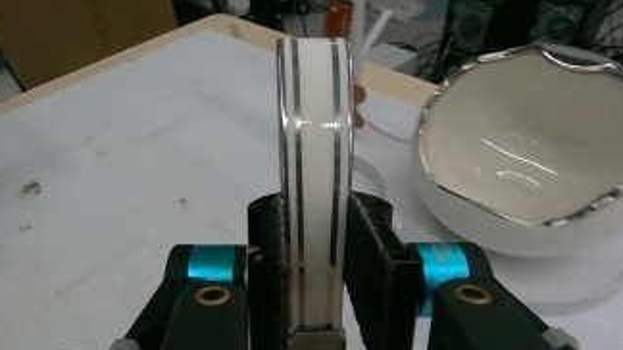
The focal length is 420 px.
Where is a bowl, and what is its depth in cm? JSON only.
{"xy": [539, 164], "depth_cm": 29.0}
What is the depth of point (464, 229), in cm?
25.0
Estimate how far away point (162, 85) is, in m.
0.519
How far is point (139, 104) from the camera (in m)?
0.488
